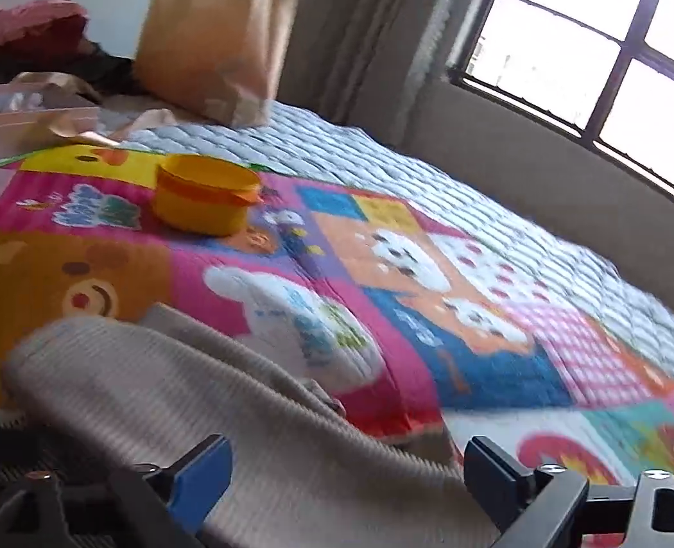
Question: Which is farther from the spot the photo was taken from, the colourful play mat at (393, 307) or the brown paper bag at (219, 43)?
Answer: brown paper bag

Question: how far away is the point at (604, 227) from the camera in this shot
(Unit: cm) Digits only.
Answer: 181.6

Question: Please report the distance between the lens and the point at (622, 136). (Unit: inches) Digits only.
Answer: 70.4

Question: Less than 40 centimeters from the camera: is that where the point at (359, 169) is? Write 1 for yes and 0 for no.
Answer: 0

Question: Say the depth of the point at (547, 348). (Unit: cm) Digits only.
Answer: 51.5

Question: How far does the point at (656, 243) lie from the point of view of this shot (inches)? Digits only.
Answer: 67.1

